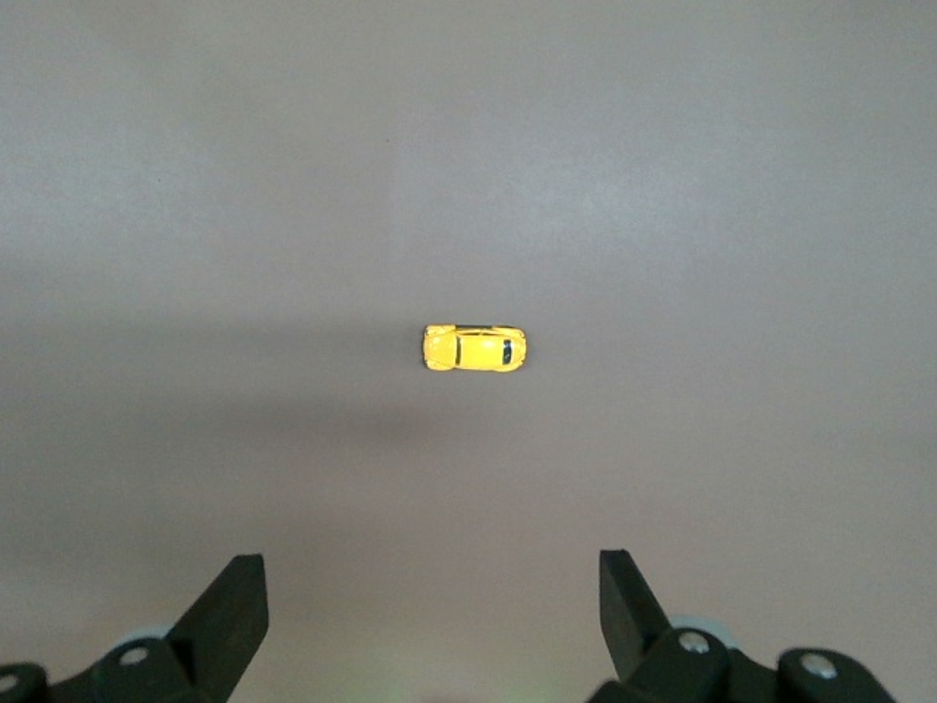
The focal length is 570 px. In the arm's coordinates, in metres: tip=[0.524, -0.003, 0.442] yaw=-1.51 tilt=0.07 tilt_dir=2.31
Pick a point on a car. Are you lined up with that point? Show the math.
Car: at (475, 349)
Where the gripper would land: (478, 348)
Gap right in the image ≈ -0.004 m
Gap up in the image ≈ -0.001 m
Image right, in the arm's axes = (cos(yaw), sin(yaw)) = (cos(-1.51), sin(-1.51)) = (0.061, -0.998)
Image up, in the arm's axes = (-sin(yaw), cos(yaw)) = (0.998, 0.061)
Move = gap right * image right + gap up * image up = -0.004 * (0.061, -0.998) + (-0.001) * (0.998, 0.061) = (-0.001, 0.004) m
Target = tip + move = (0.524, -0.003) + (-0.001, 0.004) = (0.523, 0.001) m
Distance to move = sqrt((-0.001)^2 + 0.004^2) = 0.004 m
Lined up (within 0.02 m)? 0.004 < 0.02, so yes
